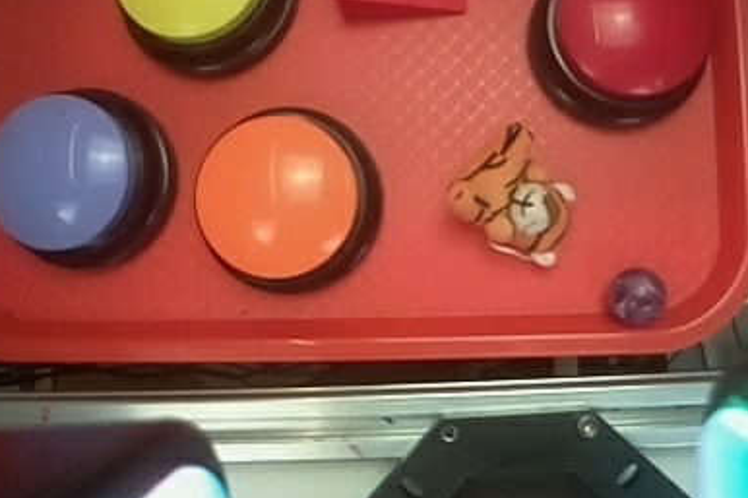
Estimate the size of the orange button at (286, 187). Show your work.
True size ≈ 7.3 cm
Endpoints: (219, 256), (335, 139)
Size in pixels = √((335 − 219)² + (256 − 139)²) = 165 px
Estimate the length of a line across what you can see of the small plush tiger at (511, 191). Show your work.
True size ≈ 5.3 cm
Endpoints: (475, 157), (560, 237)
Size in pixels = √((560 − 475)² + (237 − 157)²) = 117 px
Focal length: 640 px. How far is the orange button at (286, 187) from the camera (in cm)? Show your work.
Distance from the camera = focal length × true size ÷ size in pixels = 640 × 7.3 ÷ 165 = 28.3 cm
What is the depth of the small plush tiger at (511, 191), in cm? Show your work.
Distance from the camera = focal length × true size ÷ size in pixels = 640 × 5.3 ÷ 117 = 29.0 cm
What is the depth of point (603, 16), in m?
0.28
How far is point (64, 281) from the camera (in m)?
0.30
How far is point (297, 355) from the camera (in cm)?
29.3
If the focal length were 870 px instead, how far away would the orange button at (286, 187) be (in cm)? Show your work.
Distance from the camera = focal length × true size ÷ size in pixels = 870 × 7.3 ÷ 165 = 38.5 cm
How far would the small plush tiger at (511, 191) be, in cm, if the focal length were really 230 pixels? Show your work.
Distance from the camera = focal length × true size ÷ size in pixels = 230 × 5.3 ÷ 117 = 10.4 cm
